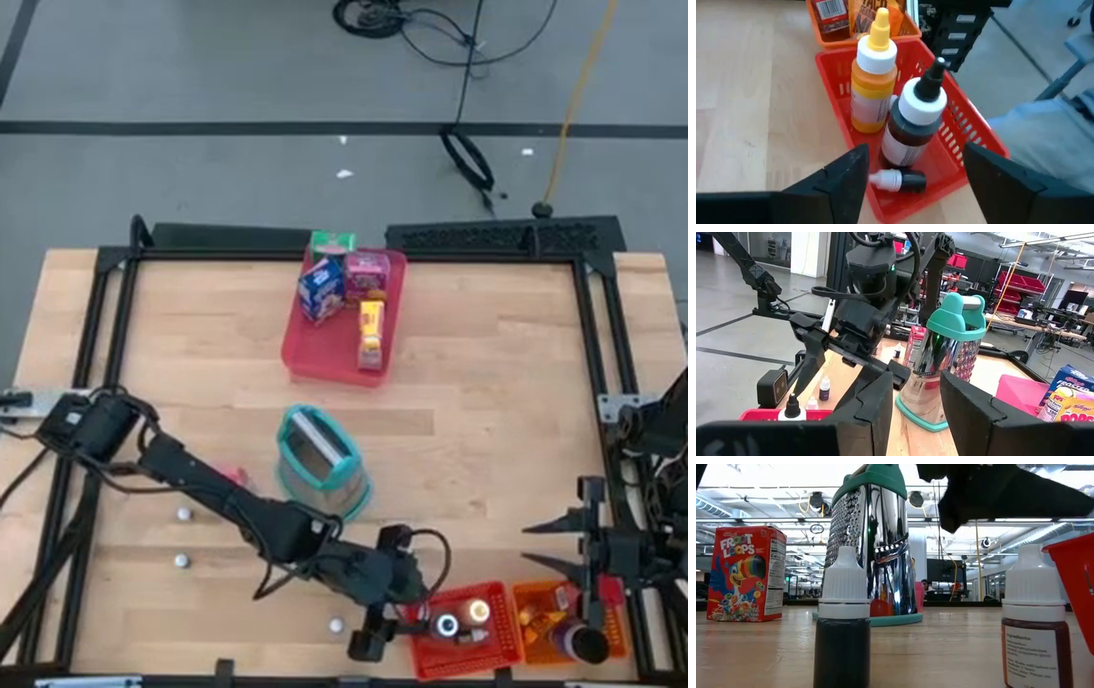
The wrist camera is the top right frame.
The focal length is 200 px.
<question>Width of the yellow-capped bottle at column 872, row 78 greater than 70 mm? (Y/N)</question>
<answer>N.</answer>
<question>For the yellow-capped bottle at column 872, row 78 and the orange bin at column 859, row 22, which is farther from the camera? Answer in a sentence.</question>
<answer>The orange bin is the more distant one.</answer>
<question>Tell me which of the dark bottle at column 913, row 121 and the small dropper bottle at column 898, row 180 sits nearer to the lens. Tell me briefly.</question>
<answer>Should be the dark bottle.</answer>
